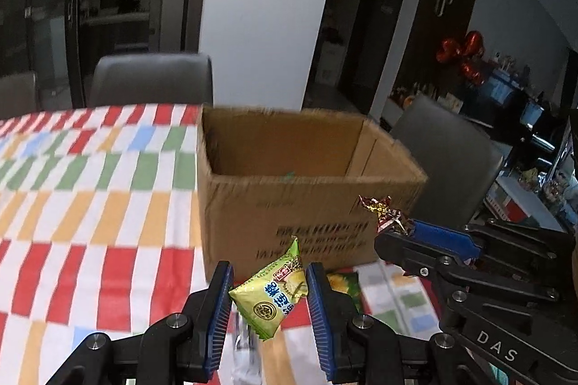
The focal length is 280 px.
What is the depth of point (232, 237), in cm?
24.8
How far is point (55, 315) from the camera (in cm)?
22.2
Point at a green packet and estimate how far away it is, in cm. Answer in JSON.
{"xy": [268, 297], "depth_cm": 10.3}
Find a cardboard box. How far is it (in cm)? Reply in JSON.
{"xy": [263, 163], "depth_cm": 37.4}
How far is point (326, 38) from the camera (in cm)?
314.9
